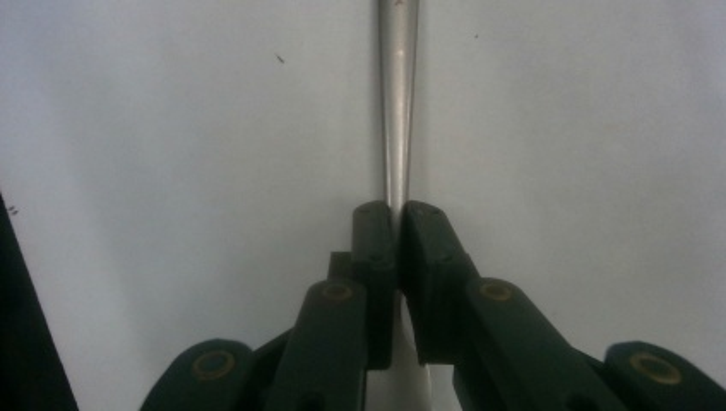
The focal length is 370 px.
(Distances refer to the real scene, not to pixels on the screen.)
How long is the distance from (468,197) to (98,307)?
122mm

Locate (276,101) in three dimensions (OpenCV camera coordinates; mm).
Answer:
(-26, -32, 115)

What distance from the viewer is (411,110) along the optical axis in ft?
0.357

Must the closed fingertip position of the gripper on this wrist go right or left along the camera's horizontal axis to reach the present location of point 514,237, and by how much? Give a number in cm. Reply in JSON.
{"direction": "right", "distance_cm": 3.8}

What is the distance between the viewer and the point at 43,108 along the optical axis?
0.116m

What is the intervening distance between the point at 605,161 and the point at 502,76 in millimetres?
41

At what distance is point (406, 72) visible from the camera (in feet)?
0.330

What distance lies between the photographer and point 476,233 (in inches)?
4.54

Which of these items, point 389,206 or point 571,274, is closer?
point 389,206

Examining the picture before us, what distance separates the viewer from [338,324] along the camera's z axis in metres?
0.060

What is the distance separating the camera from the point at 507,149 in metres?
0.114

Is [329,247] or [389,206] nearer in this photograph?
[389,206]

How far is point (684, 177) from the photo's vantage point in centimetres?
11.3

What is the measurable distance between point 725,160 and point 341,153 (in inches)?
4.60

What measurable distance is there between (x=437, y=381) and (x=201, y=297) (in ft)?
0.248

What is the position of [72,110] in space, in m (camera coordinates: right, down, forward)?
(-0.091, -0.030, 0.116)

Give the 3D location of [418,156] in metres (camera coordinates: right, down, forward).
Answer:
(0.016, -0.014, 0.110)

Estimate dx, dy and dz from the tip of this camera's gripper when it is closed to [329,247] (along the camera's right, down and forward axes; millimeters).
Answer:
(-19, 6, 4)

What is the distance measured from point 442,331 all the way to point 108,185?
10.9 centimetres

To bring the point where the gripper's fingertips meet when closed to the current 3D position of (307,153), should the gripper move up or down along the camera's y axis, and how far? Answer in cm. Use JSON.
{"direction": "up", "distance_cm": 2.3}

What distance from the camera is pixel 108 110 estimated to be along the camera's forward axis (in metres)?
0.116

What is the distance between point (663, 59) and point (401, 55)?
0.082 meters

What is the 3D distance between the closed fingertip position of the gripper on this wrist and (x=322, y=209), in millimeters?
22

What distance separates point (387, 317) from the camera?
7.4 cm
